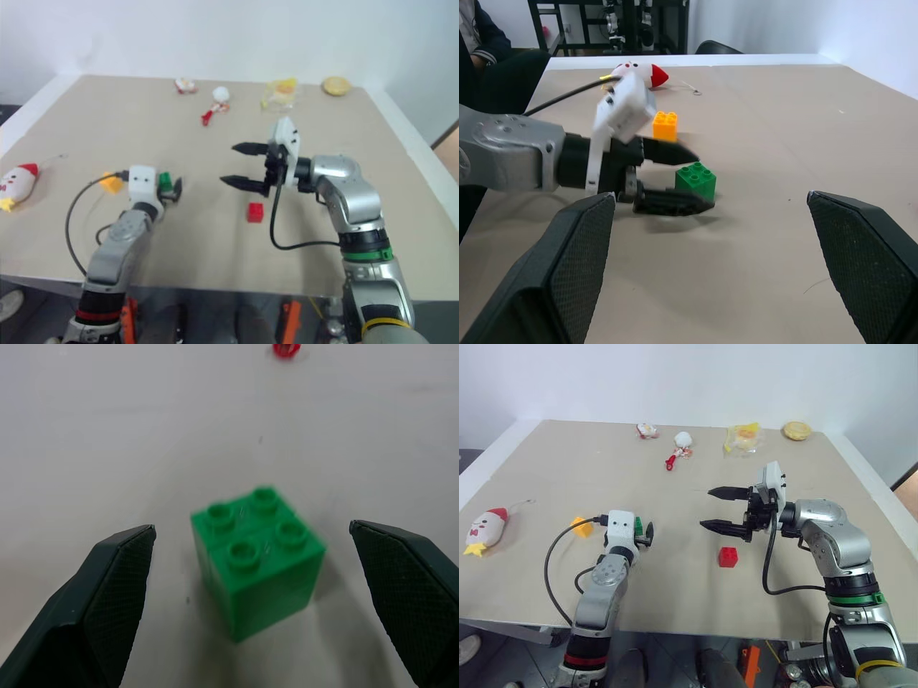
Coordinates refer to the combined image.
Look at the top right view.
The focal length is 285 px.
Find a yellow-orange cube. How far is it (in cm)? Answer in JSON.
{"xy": [664, 125], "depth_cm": 36.2}
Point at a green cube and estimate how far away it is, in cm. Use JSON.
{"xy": [697, 179], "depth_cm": 27.1}
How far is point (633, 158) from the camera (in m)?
0.239
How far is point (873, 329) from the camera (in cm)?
6.7
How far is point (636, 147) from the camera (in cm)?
24.5
